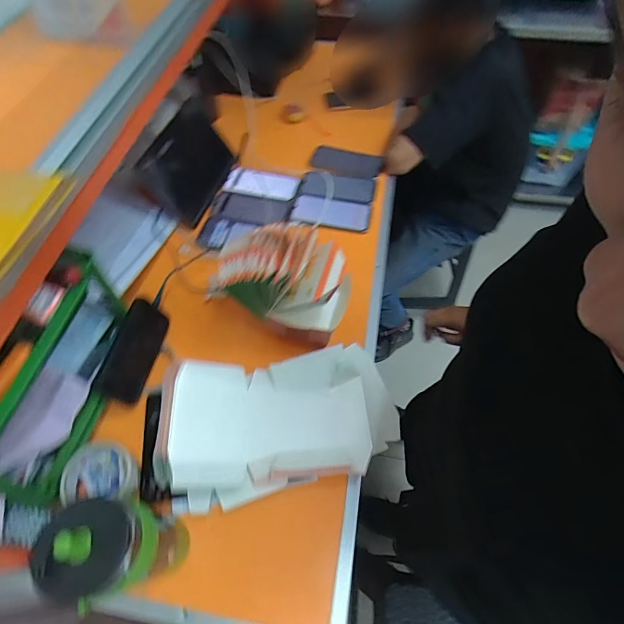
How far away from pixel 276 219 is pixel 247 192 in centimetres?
11.1

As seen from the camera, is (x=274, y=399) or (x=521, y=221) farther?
(x=521, y=221)

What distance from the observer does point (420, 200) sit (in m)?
1.053

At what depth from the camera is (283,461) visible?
55.5 cm

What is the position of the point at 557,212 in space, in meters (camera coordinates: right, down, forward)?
(1.294, -0.525, 2.031)

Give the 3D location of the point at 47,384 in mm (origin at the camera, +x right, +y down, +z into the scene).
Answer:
(-396, 108, 578)

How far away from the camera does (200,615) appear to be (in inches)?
19.01

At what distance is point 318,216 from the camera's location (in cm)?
83.6

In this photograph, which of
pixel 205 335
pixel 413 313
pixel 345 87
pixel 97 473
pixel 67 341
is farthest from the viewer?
pixel 413 313

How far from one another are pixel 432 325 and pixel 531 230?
168.6 centimetres

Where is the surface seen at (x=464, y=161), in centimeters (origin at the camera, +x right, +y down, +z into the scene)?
(40.5, -40.1, 102.5)

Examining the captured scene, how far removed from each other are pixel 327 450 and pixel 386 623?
46.1 centimetres

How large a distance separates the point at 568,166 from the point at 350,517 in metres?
2.150

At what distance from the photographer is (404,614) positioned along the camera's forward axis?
761 millimetres

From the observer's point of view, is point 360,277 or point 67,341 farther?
point 360,277

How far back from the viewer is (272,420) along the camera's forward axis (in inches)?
22.68

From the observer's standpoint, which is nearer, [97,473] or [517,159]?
[97,473]

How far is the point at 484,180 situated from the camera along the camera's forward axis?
3.670 ft

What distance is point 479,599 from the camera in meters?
0.598

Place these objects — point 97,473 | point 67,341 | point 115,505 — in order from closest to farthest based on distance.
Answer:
point 115,505
point 97,473
point 67,341

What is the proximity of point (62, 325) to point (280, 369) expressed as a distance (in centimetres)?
30.1

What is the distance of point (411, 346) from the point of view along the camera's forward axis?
1.613 m

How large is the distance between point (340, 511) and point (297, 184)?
71.7 cm
